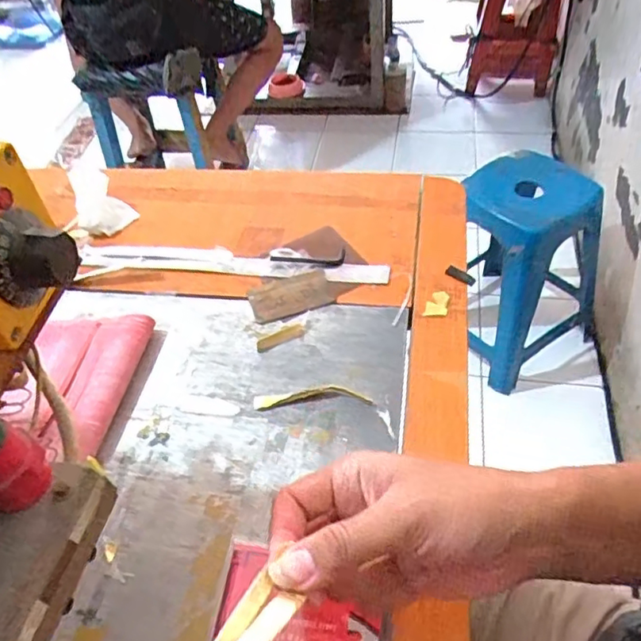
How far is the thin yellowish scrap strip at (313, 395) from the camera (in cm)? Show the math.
Endpoints: (253, 405), (370, 398)
Physical span ~ 9.6 cm
Span in pixels = sqrt((370 - 253)**2 + (405 - 398)**2) = 117 px
Focal length ~ 580 px
Depth = focal length * physical span / span in pixels = 580 * 9.6 / 117 = 47.6 cm
